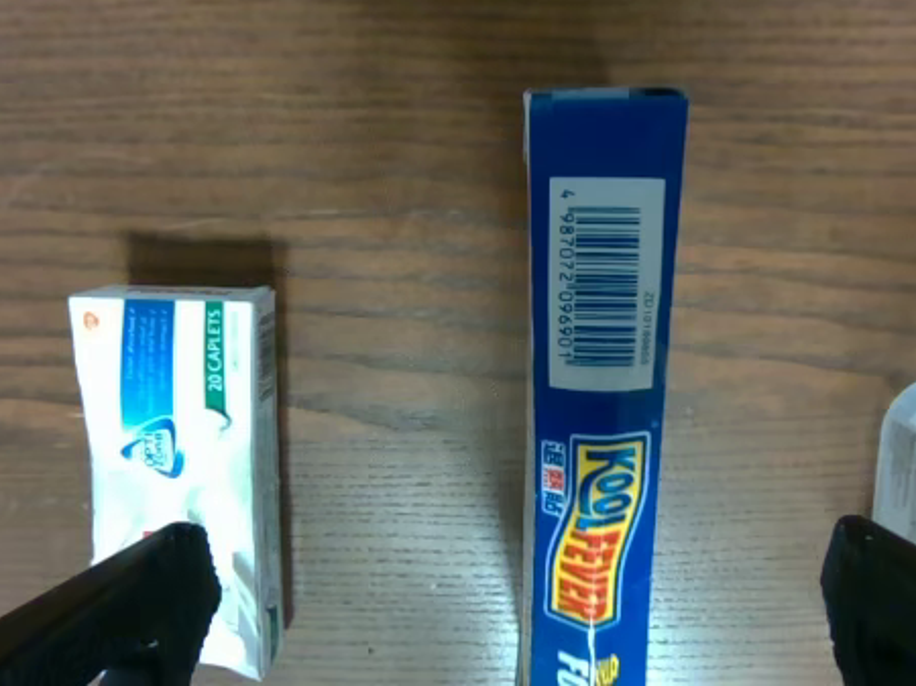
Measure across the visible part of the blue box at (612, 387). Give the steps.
True size ≈ 2.2 cm
Endpoints: (531, 387), (663, 388)
Size in pixels = sqrt((663 - 531)^2 + (388 - 387)^2) = 132 px
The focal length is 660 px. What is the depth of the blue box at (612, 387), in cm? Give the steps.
Distance = focal length * true size / size in pixels = 660 * 2.2 / 132 = 11.0 cm
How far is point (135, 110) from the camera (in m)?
0.203
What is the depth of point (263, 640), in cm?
20.1
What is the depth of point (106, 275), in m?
0.210
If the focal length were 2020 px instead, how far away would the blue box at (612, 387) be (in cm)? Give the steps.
Distance = focal length * true size / size in pixels = 2020 * 2.2 / 132 = 33.7 cm
